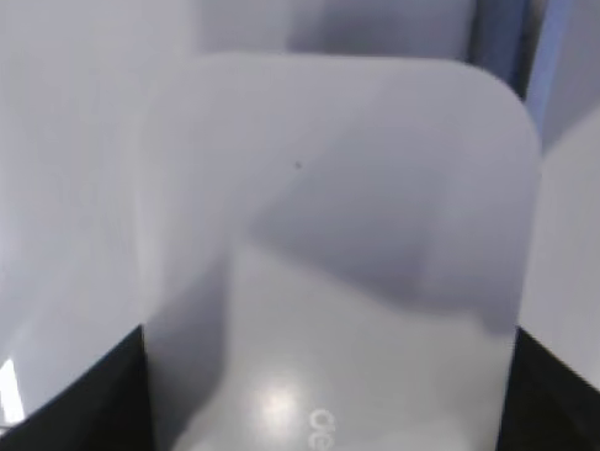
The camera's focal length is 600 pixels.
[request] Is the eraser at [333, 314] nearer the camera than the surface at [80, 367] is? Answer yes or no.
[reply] yes
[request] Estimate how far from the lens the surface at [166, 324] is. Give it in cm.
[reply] 9.9 centimetres
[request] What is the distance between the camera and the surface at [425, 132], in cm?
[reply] 8.9 centimetres
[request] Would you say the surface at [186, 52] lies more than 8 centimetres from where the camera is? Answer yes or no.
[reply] yes
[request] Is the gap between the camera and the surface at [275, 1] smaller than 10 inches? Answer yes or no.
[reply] yes
